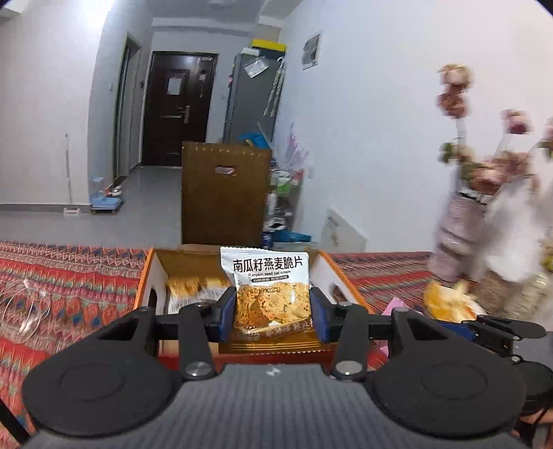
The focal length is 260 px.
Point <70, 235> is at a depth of 174.1 cm.
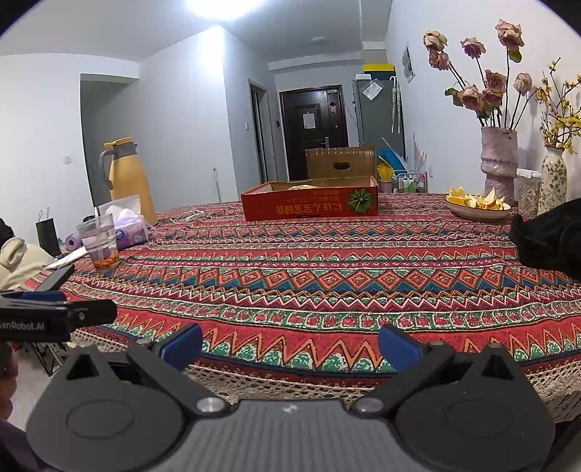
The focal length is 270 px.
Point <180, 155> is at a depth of 301.6 cm.
